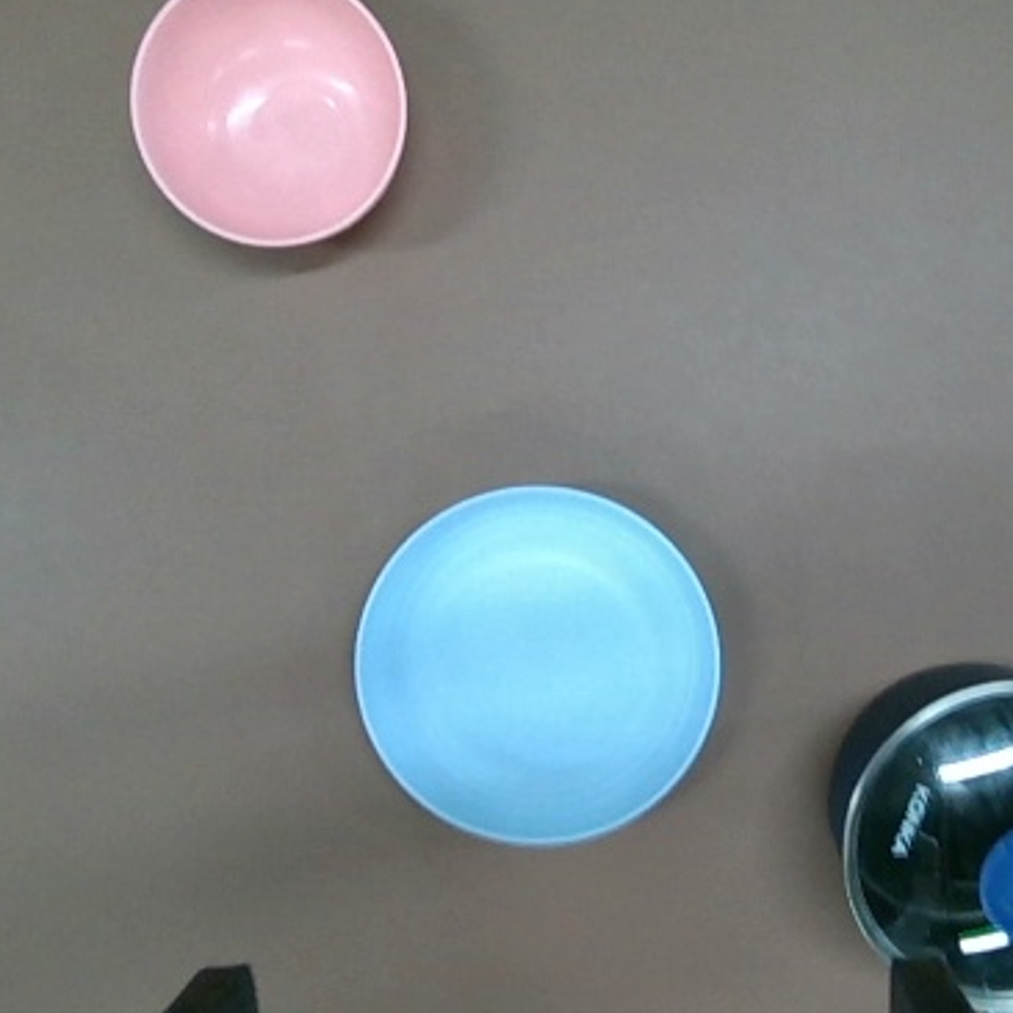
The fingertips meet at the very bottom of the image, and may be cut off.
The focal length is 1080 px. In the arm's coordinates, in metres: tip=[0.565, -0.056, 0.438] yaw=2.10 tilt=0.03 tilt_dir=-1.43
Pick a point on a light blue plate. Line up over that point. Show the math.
Light blue plate: pixel (538, 640)
Going straight down, the gripper lands at: (641, 614)
Offset right in the image ≈ -0.058 m
Offset up in the image ≈ -0.015 m
Image right, in the arm's axes = (cos(yaw), sin(yaw)) = (cos(2.10), sin(2.10)) = (-0.505, 0.863)
Image up, in the arm's axes = (-sin(yaw), cos(yaw)) = (-0.863, -0.505)
Move = offset right × image right + offset up × image up = -0.058 × (-0.505, 0.863) + (-0.015) × (-0.863, -0.505) = (0.042, -0.042) m
Target = tip + move = (0.565, -0.056) + (0.042, -0.042) = (0.607, -0.098) m
Distance to move = √(0.042² + (-0.042)²) = 0.059 m
Lined up before moving (within 0.02 m)? 0.059 ≥ 0.02, so no
